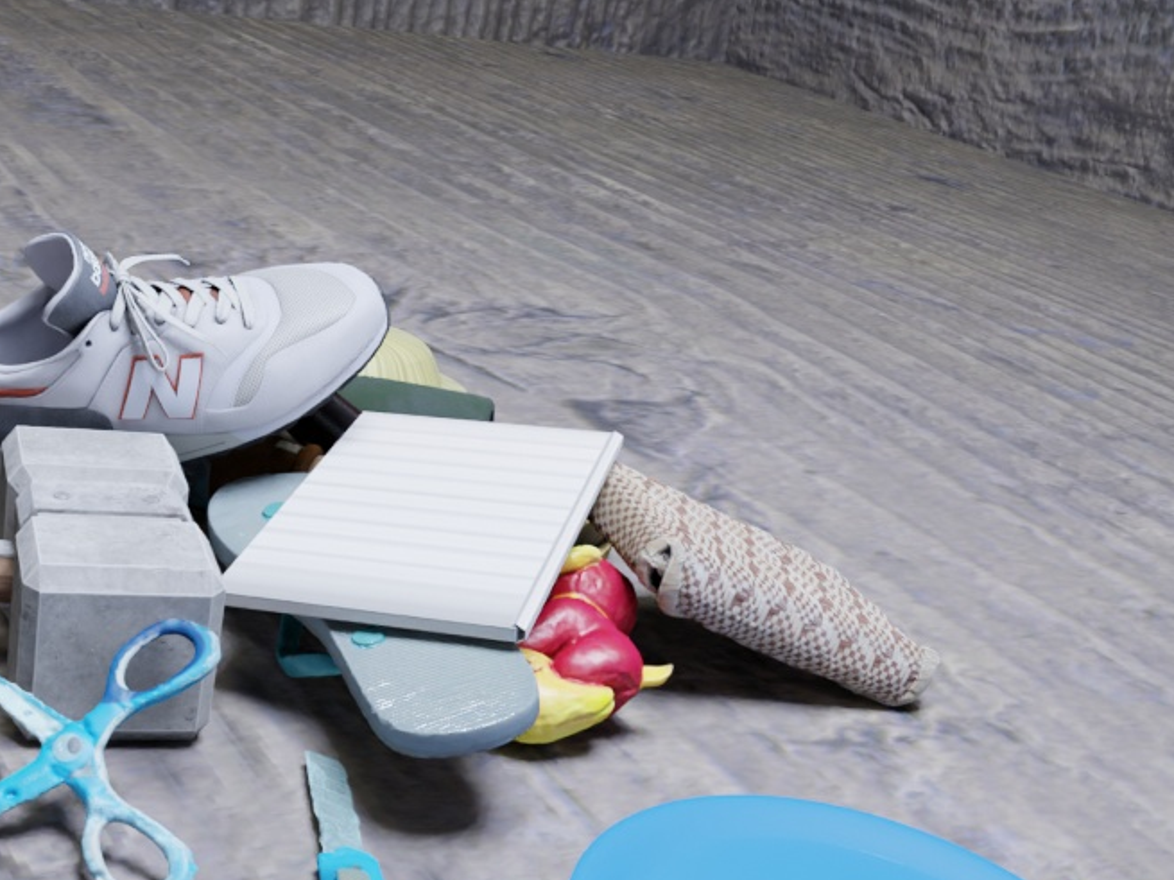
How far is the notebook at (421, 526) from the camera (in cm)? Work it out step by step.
Opposite edges: (228, 604), (620, 436)
True size across the view ≈ 20.5 cm
Size in the image = √((620 − 228)² + (604 − 436)²) = 426 px
Focal length ≈ 1640 px
Depth = focal length × true size / size in the image = 1640 × 20.5 / 426 = 78.9 cm
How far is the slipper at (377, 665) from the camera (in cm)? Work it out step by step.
Opposite edges: (210, 498), (509, 743)
True size across the view ≈ 18.0 cm
Size in the image = √((509 − 210)² + (743 − 498)²) = 387 px
Depth = focal length × true size / size in the image = 1640 × 18.0 / 387 = 76.3 cm
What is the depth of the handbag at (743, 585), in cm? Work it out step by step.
Opposite edges: (592, 514), (932, 676)
True size across the view ≈ 19.6 cm
Size in the image = √((932 − 592)² + (676 − 514)²) = 377 px
Depth = focal length × true size / size in the image = 1640 × 19.6 / 377 = 85.3 cm
